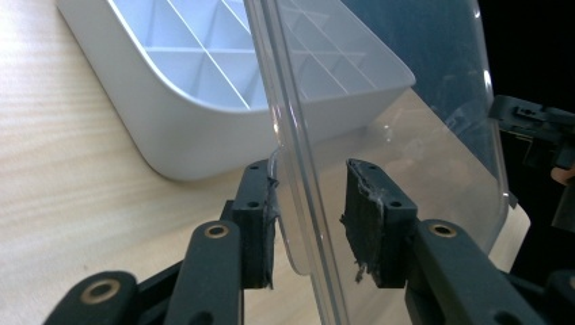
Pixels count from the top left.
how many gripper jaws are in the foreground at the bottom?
There are two gripper jaws in the foreground.
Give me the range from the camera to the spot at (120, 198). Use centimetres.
18
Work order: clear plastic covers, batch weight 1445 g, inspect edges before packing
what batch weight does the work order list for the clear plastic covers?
1445 g
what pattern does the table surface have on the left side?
It has a light wood grain pattern.
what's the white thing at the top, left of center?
a tray divided into compartments
